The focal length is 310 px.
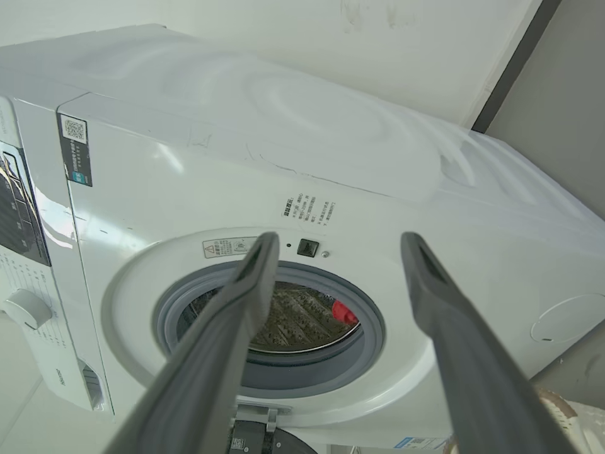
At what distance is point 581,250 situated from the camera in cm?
34.1

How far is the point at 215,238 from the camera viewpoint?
36.9 centimetres

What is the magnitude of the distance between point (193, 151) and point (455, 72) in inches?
29.95

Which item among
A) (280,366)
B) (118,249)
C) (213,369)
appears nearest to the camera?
(213,369)

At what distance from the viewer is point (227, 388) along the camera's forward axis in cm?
7.0

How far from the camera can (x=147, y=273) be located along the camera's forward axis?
40.5 centimetres

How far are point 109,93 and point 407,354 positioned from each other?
0.527 metres

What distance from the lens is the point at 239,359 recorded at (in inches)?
3.10

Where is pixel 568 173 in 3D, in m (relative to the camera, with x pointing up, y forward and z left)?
(0.106, 0.556, -0.523)

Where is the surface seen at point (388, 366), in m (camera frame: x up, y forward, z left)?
(-0.237, 0.522, -0.146)

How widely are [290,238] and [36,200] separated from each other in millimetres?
260

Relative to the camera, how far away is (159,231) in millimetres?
343

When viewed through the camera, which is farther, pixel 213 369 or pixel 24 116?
pixel 24 116

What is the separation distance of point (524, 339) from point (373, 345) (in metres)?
0.231

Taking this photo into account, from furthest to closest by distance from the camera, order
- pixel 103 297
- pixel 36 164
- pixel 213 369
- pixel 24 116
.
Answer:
pixel 103 297 > pixel 36 164 > pixel 24 116 > pixel 213 369

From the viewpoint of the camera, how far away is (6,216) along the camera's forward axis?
0.361 metres

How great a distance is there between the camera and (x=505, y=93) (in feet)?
2.562

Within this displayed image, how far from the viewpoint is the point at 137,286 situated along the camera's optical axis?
1.379 ft

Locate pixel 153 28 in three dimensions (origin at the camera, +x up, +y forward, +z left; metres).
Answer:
(0.380, 0.612, 0.284)

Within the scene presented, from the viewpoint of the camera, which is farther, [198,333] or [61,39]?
[61,39]

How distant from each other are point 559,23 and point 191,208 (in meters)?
0.903

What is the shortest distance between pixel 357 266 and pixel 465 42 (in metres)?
0.692

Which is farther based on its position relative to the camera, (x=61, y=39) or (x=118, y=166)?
(x=61, y=39)
